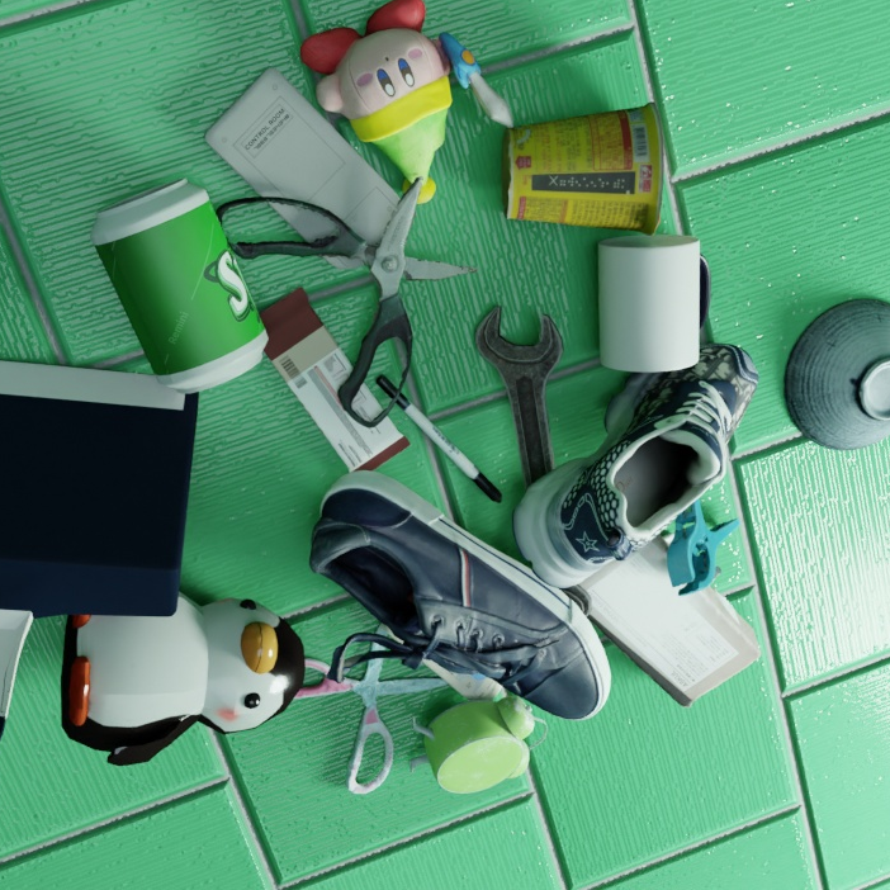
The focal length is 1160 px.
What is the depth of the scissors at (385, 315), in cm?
88.4
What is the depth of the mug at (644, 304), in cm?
93.5
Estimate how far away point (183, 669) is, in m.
0.847
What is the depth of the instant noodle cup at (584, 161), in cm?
88.4
